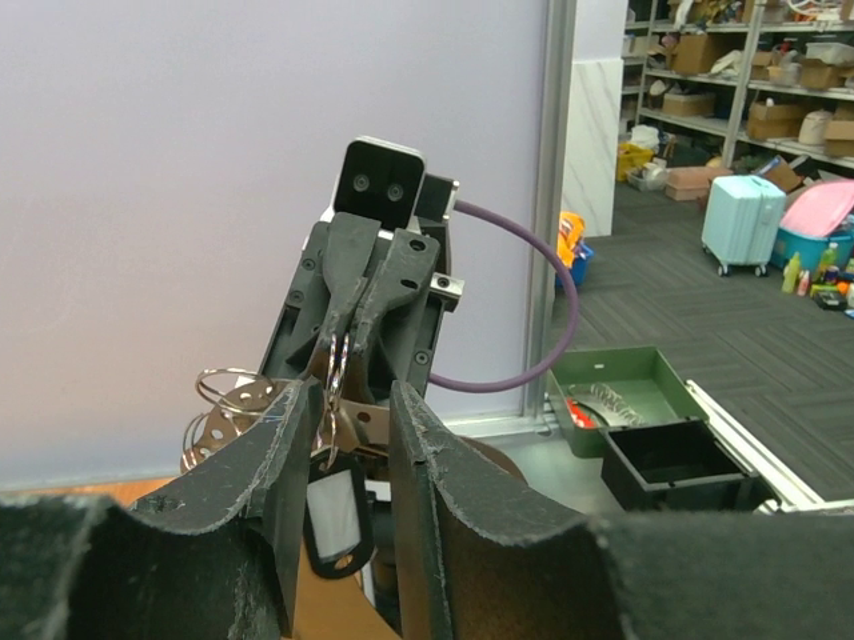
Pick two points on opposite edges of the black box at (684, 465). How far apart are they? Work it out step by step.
True size ≈ 16.6 cm
Edge pixels: (603, 465), (738, 465)
Size in pixels = 738 - 603 = 135 px
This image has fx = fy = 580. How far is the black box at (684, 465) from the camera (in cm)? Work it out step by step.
Depth = focal length × true size / size in pixels = 580 × 16.6 / 135 = 71.3 cm
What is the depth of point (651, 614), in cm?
3.0
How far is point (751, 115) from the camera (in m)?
4.183
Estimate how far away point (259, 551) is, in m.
0.075
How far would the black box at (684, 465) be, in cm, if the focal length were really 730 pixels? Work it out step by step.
Depth = focal length × true size / size in pixels = 730 × 16.6 / 135 = 89.8 cm
